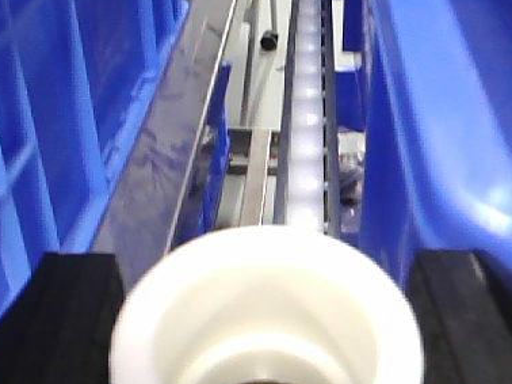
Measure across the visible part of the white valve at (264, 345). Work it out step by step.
Physical span ≈ 4.1 cm
Edge pixels: (113, 345), (420, 345)
Span in pixels = 420 − 113 = 307 px
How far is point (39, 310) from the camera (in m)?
0.091
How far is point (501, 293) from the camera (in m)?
0.092
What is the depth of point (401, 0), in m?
0.176
